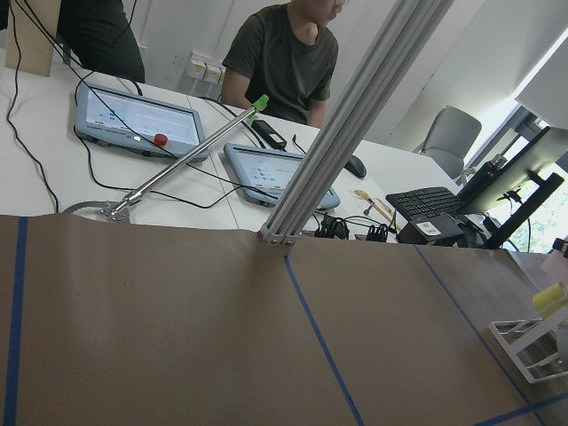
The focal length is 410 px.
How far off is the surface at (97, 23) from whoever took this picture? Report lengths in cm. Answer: approx. 120.2 centimeters
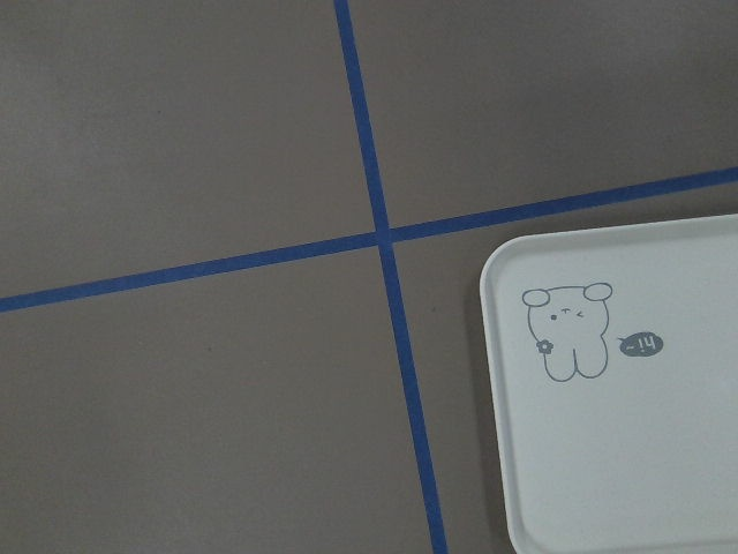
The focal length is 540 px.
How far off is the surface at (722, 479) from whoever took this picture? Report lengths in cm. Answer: approx. 34.8 centimeters
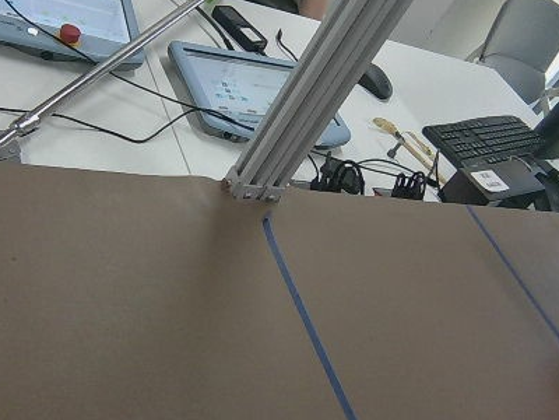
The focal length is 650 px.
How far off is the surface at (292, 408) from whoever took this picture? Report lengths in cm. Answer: approx. 58.1 centimeters
